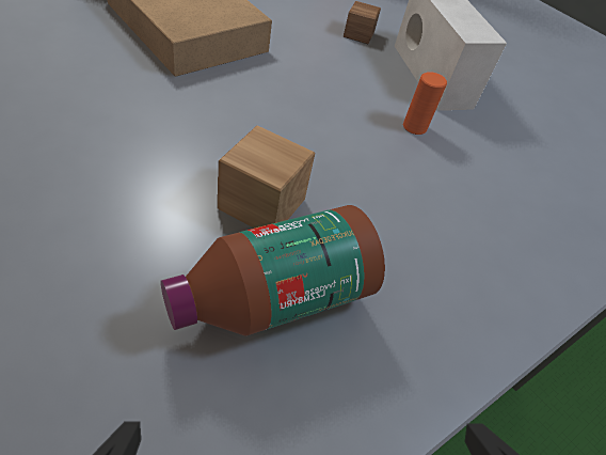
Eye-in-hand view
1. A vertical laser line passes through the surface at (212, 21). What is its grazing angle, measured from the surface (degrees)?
90
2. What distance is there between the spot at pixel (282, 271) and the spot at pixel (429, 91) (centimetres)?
25.2
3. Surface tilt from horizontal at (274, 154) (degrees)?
0
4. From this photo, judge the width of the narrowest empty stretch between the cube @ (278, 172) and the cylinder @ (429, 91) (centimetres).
14.4
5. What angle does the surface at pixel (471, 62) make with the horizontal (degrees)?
90
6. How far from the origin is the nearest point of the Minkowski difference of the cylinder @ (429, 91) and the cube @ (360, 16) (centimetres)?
13.7
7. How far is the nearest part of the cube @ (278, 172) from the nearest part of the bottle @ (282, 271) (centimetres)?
1.9
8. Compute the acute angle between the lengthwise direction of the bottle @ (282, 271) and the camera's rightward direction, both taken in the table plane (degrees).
26
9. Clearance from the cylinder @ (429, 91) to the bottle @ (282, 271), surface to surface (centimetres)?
17.0
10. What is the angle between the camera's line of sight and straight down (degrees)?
43
